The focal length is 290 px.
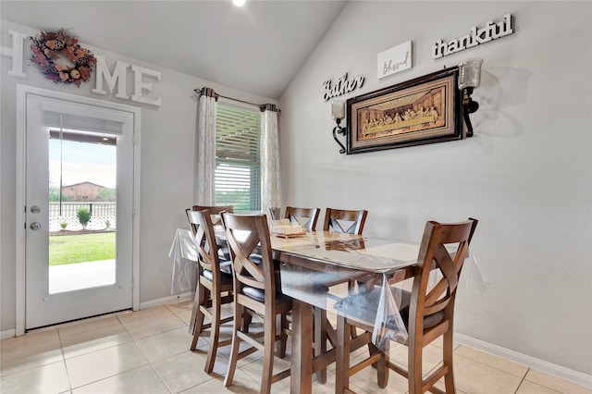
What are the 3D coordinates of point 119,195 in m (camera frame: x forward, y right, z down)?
(2.98, -1.80, -0.01)

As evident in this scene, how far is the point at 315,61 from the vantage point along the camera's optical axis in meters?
3.67

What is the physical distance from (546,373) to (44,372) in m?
3.41

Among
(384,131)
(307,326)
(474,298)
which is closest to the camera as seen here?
(307,326)

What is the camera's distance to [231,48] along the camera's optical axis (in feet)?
11.1

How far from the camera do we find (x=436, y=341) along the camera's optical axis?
2445 mm

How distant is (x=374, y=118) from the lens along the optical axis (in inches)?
118

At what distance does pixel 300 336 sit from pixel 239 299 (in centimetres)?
47

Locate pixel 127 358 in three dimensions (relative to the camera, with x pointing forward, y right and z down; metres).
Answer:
(2.14, -1.24, 1.19)

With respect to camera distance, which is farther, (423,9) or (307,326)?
(423,9)

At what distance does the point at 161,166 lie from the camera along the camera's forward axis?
10.6 feet

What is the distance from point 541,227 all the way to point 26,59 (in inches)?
168

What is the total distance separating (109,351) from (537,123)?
3.56m

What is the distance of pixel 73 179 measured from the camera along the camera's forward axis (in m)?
2.74

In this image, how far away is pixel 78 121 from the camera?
276cm

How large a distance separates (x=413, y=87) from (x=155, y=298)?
134 inches

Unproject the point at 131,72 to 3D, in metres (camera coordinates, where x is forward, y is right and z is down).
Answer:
(3.03, -1.70, -1.29)

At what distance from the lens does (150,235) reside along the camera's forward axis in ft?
10.4

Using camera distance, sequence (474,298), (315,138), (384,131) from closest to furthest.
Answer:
(474,298) < (384,131) < (315,138)

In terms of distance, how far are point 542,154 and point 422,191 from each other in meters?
0.88

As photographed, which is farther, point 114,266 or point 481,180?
point 114,266

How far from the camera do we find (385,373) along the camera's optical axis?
1.83m
